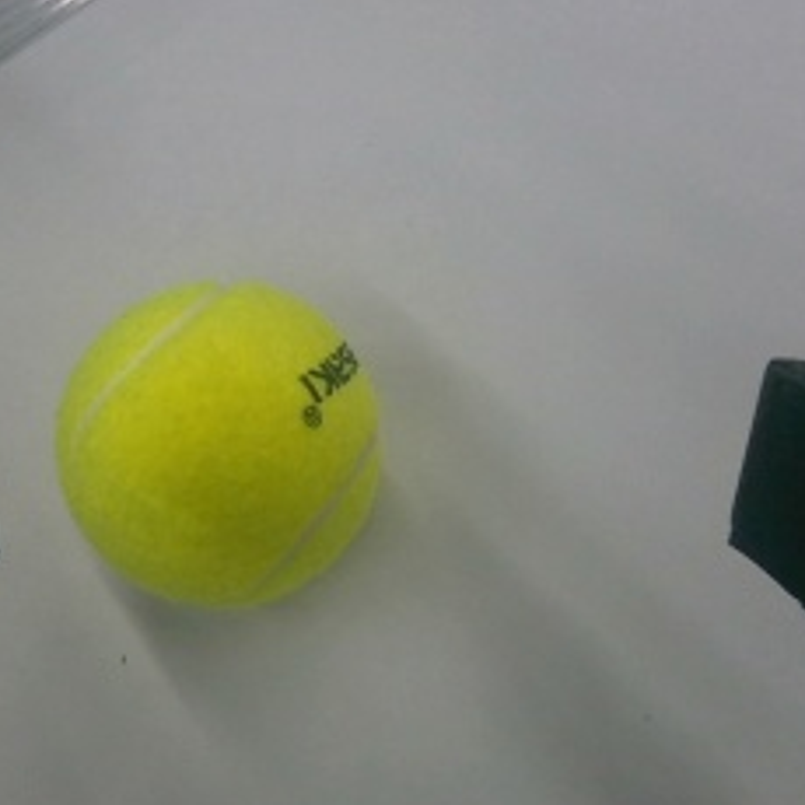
> Give me the width of the yellow-green tennis ball, please.
approx. 6.0 cm
